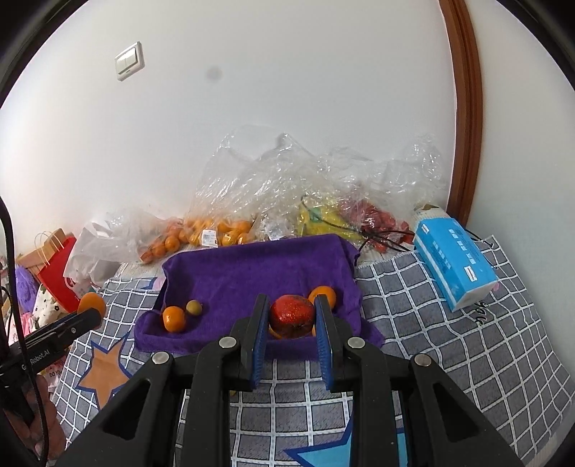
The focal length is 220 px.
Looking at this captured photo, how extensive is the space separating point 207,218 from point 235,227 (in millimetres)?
77

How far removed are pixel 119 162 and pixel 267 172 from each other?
1.406 feet

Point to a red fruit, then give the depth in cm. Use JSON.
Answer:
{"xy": [292, 316], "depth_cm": 9.9}

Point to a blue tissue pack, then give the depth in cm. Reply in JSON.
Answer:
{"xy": [454, 259], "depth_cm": 26.1}

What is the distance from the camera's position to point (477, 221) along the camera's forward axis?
1.438 feet

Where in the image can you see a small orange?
(323,291)

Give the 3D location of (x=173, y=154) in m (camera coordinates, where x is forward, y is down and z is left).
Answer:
(0.447, -0.218, 0.284)

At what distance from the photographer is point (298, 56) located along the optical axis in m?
0.33

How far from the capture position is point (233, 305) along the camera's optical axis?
0.34 m

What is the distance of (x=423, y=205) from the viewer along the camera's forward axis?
1.516ft

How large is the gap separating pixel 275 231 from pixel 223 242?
0.11 meters

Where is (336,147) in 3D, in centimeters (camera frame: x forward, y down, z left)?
(44.8, -21.4, -9.9)

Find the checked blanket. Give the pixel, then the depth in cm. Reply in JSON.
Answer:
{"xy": [467, 341], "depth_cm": 20.2}

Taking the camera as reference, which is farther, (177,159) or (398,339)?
(177,159)

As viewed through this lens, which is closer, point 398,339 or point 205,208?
point 398,339

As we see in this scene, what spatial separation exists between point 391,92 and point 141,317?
2.154 feet

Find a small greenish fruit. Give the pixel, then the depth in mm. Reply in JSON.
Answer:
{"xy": [194, 306], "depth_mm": 325}

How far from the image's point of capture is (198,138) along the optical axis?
43.0 cm

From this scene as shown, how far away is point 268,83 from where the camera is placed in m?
0.36

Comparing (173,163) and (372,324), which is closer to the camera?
(372,324)

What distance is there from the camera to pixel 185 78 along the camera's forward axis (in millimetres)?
337

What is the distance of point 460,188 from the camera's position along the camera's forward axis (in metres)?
0.46
